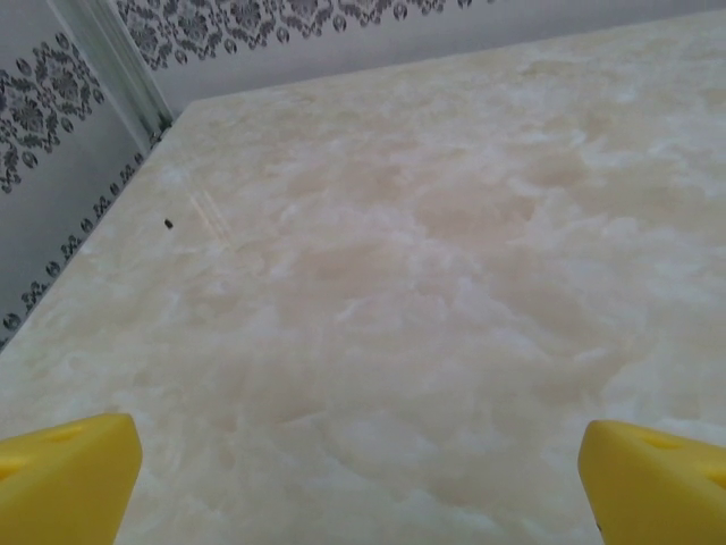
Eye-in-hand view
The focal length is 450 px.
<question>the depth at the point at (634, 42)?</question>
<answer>366 millimetres</answer>
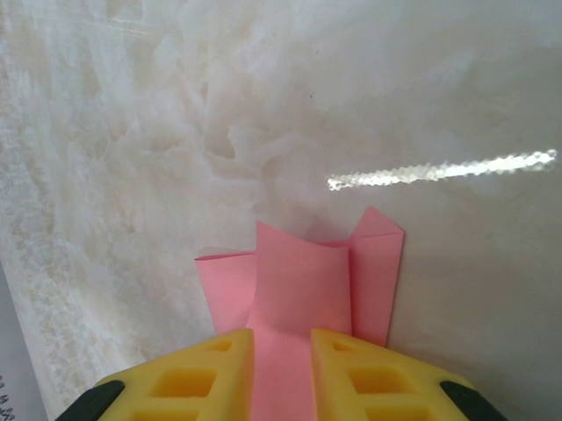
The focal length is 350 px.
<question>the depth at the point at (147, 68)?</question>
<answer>125 millimetres</answer>
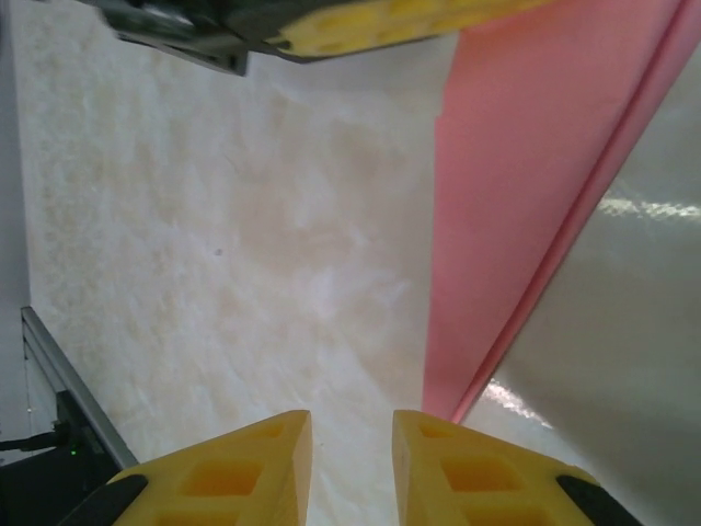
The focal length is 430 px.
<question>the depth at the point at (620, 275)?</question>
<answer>84 millimetres</answer>
